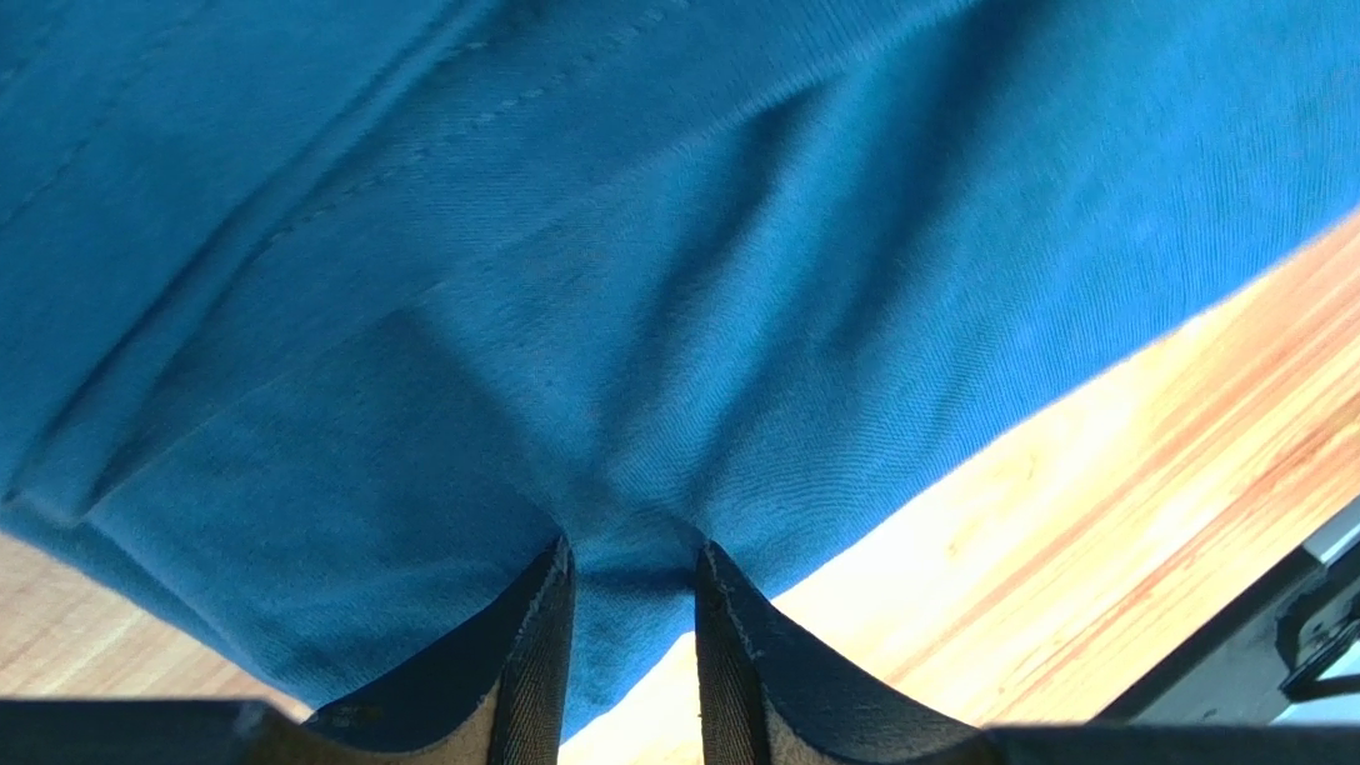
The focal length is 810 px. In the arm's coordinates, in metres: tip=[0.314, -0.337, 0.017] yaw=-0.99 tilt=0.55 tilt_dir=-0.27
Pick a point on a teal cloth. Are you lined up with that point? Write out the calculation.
Teal cloth: pixel (575, 281)
Going straight down, the gripper lands at: (619, 545)
Offset right in the picture: about -0.006 m
Offset up in the picture: about 0.051 m
Picture right, in the arm's axes = (cos(yaw), sin(yaw)) = (cos(-0.99), sin(-0.99)) = (0.549, -0.836)
Picture up, in the arm's axes = (-sin(yaw), cos(yaw)) = (0.836, 0.549)
Move = offset right * picture right + offset up * picture up = -0.006 * (0.549, -0.836) + 0.051 * (0.836, 0.549) = (0.039, 0.033) m
New position = tip + move = (0.314, -0.337) + (0.039, 0.033) = (0.353, -0.304) m
Distance to move = sqrt(0.039^2 + 0.033^2) = 0.051 m
Lined up (within 0.02 m)? 0.051 >= 0.02, so no
